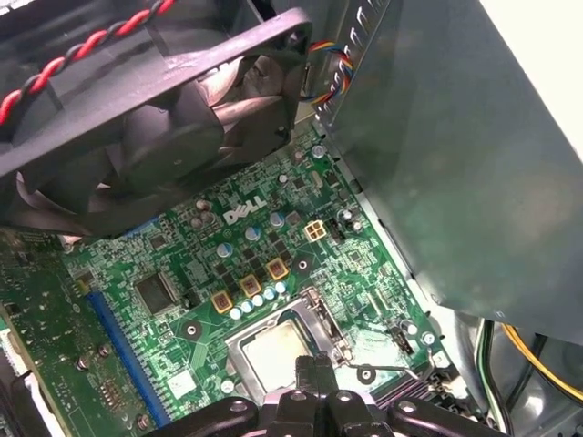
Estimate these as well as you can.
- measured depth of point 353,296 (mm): 218
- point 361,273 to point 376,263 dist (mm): 12
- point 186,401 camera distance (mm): 205
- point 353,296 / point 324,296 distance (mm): 18
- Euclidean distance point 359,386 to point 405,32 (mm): 185
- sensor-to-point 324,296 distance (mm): 217
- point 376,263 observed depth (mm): 221
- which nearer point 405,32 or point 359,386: point 405,32
